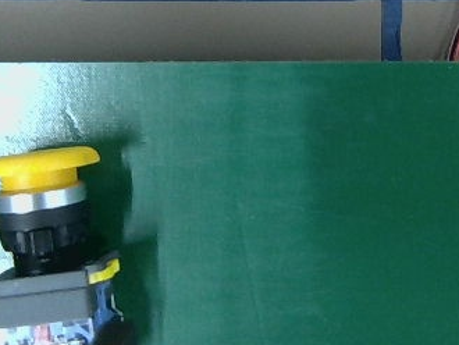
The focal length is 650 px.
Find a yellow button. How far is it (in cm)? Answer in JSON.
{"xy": [49, 169], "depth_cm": 21.7}
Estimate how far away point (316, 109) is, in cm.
23.5
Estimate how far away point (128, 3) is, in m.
0.309
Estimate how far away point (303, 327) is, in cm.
22.8
